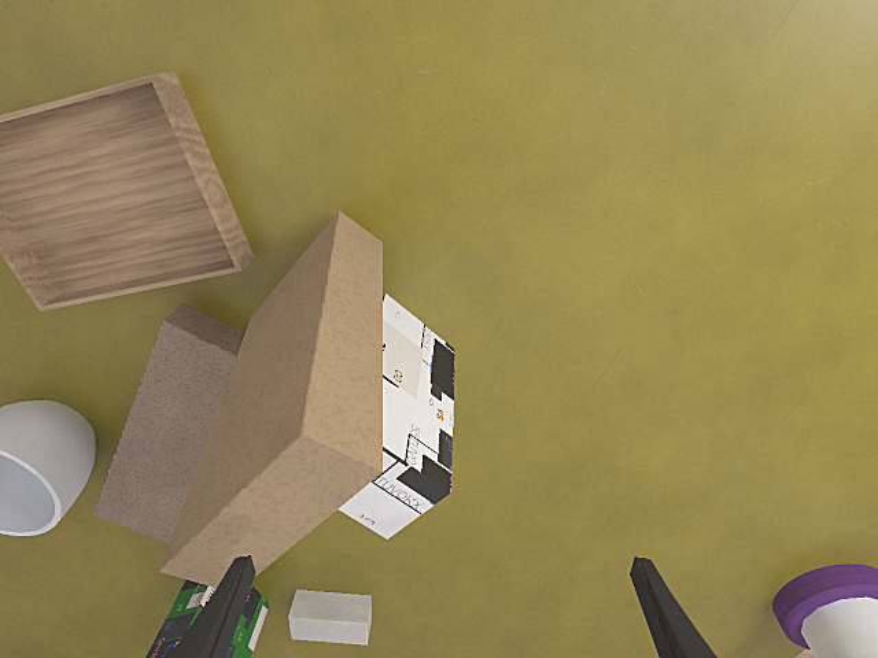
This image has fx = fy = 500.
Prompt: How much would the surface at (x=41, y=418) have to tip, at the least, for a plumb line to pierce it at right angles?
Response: 76 deg

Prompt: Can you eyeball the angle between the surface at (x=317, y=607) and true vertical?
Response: 0 deg

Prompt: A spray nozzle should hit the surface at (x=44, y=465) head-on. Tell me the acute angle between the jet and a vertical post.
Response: 90 deg

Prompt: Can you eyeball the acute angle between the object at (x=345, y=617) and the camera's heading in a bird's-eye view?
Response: 89 deg

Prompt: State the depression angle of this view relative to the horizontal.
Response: 60 deg

